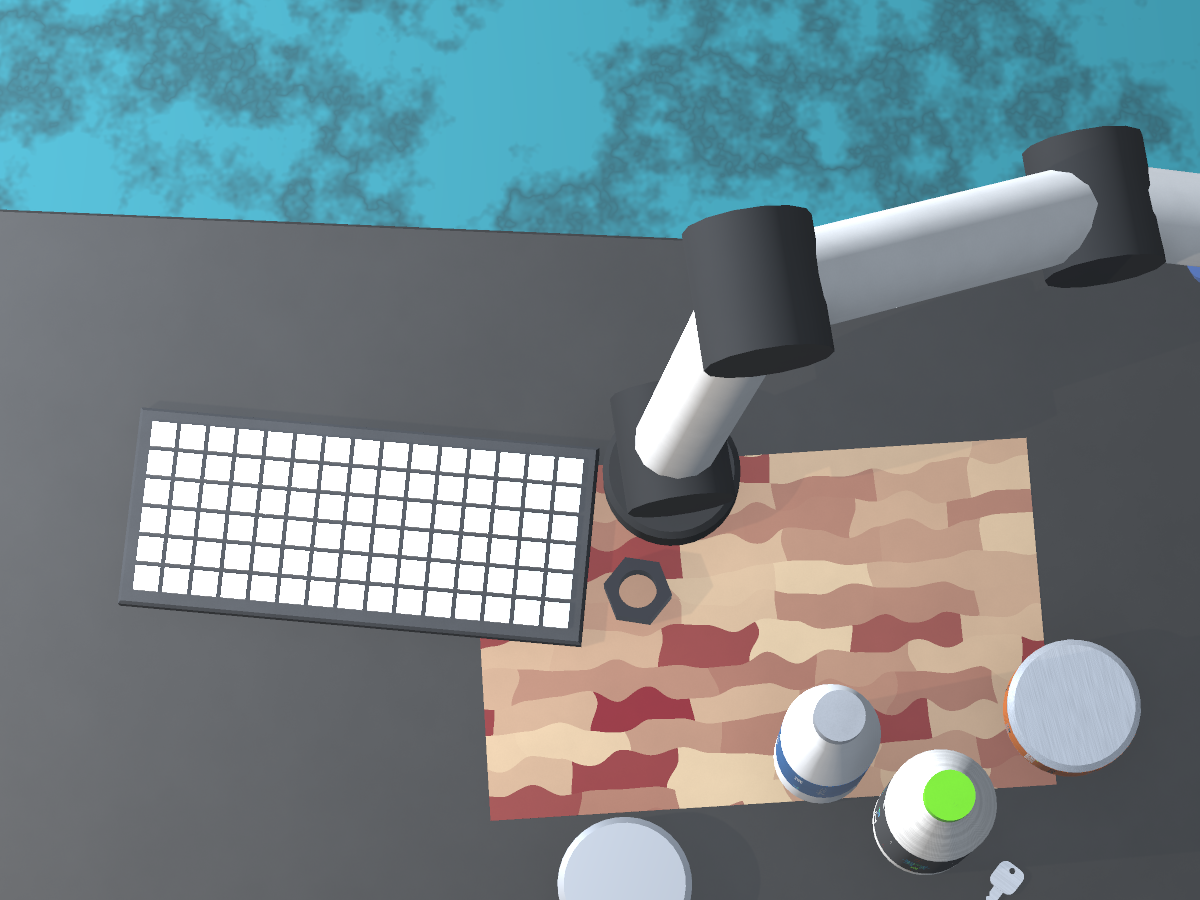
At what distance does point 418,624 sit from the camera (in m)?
2.309

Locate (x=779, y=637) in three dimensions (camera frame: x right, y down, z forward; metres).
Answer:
(0.116, 0.121, 2.319)

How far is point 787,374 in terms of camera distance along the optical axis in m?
2.352

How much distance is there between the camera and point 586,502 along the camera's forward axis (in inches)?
91.44

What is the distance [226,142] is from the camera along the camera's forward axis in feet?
10.687

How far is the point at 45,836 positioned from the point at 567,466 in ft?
1.350

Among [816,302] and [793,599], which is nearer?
[816,302]

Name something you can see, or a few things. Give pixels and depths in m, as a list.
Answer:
- bottle (826, 743): 2.102 m
- can (1071, 708): 2.273 m

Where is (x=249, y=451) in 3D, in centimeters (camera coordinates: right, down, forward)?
(-22.8, 0.1, 232.8)

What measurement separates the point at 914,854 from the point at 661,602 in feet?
0.814

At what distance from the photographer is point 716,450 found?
84.31 inches

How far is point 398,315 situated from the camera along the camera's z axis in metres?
2.362

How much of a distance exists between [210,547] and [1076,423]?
570 millimetres

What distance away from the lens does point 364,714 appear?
231.3cm

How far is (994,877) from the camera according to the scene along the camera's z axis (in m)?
2.285

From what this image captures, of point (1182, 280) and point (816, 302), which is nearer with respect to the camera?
point (816, 302)

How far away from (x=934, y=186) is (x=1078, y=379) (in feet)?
2.998
